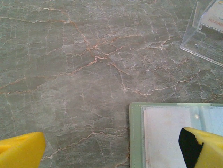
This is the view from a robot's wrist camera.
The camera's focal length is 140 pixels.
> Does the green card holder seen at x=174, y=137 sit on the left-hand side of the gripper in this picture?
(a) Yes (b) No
b
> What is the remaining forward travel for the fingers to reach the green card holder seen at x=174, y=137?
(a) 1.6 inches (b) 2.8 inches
a
